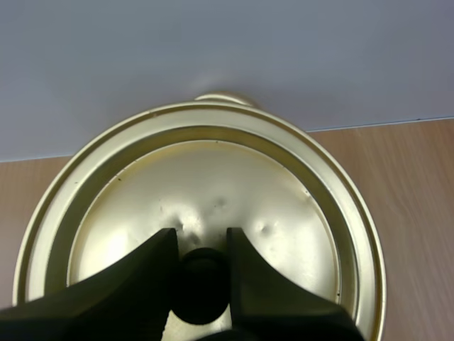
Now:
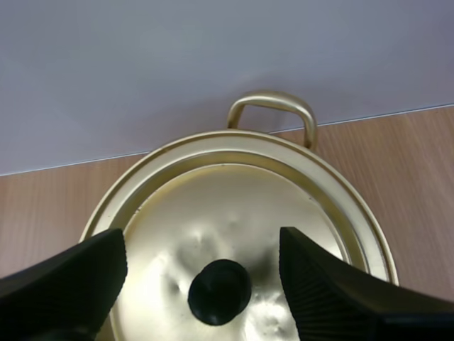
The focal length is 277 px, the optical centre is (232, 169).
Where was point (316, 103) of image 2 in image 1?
[275, 111]
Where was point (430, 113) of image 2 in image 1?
[378, 128]
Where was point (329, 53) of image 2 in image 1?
[281, 64]
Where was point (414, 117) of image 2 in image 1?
[364, 131]
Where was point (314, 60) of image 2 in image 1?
[269, 69]
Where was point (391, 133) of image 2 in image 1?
[343, 144]
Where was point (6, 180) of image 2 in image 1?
out of view
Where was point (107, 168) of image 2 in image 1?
hidden
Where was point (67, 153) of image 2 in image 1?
[36, 145]
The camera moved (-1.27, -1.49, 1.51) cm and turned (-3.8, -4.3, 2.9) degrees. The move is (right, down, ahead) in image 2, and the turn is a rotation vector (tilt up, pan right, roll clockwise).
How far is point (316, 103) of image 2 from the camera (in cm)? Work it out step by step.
Same point in image 1: (275, 111)
Lens distortion: small
Without the rotation = (275, 111) rotated by (3.8, 4.3, -2.9) degrees = (294, 88)
Parallax in x = 294 − 316 = -22 px
Pixels from centre = 294 − 232 = 62 px
Depth = (focal length × move right − pixels from centre × move ahead) ÷ parallax = (277 × (-1.27) − 62 × 1.51) ÷ (-22) = (-351.79 − 93.62) ÷ (-22) = -445.41 ÷ (-22) = 20.2 cm
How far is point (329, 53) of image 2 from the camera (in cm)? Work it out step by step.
Same point in image 1: (281, 64)
Lens distortion: small
Without the rotation = (281, 64) rotated by (3.8, 4.3, -2.9) degrees = (298, 38)
Parallax in x = 298 − 329 = -31 px
Pixels from centre = 298 − 232 = 66 px
Depth = (focal length × move right − pixels from centre × move ahead) ÷ parallax = (277 × (-1.27) − 66 × 1.51) ÷ (-31) = (-351.79 − 99.66) ÷ (-31) = -451.45 ÷ (-31) = 14.6 cm
